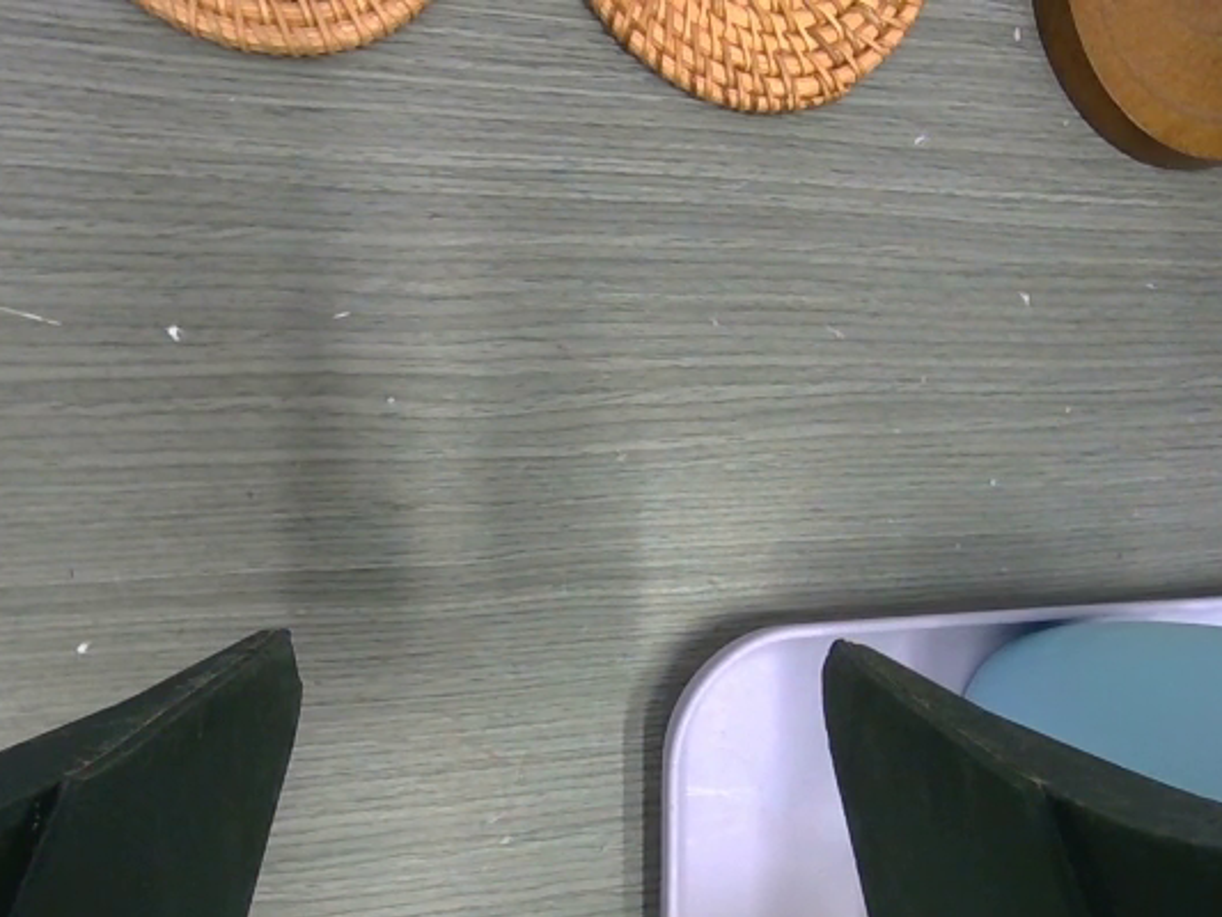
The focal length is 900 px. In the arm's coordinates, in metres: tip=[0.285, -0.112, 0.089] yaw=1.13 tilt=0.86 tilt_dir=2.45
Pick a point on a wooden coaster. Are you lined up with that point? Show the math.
Wooden coaster: at (1184, 81)
Spot straight below the gripper: (478, 606)
Error right in the picture ≈ 0.195 m
Error up in the picture ≈ 0.144 m
Picture right, in the arm's axes = (cos(yaw), sin(yaw)) = (cos(1.13), sin(1.13)) = (0.427, 0.904)
Picture up, in the arm's axes = (-sin(yaw), cos(yaw)) = (-0.904, 0.427)
Move = error right × picture right + error up × picture up = 0.195 × (0.427, 0.904) + 0.144 × (-0.904, 0.427) = (-0.047, 0.238) m
New position = tip + move = (0.285, -0.112) + (-0.047, 0.238) = (0.238, 0.126) m
Distance to move = √((-0.047)² + 0.238²) = 0.243 m
Lined up (within 0.02 m)? 0.243 ≥ 0.02, so no
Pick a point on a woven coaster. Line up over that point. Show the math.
Woven coaster: at (746, 56)
Spot straight below the gripper: (478, 606)
Error right in the picture ≈ 0.063 m
Error up in the picture ≈ 0.135 m
Picture right, in the arm's axes = (cos(yaw), sin(yaw)) = (cos(1.13), sin(1.13)) = (0.427, 0.904)
Picture up, in the arm's axes = (-sin(yaw), cos(yaw)) = (-0.904, 0.427)
Move = error right × picture right + error up × picture up = 0.063 × (0.427, 0.904) + 0.135 × (-0.904, 0.427) = (-0.095, 0.115) m
New position = tip + move = (0.285, -0.112) + (-0.095, 0.115) = (0.190, 0.003) m
Distance to move = √((-0.095)² + 0.115²) = 0.149 m
Lined up to begin with (within 0.02 m)? 0.149 ≥ 0.02, so no
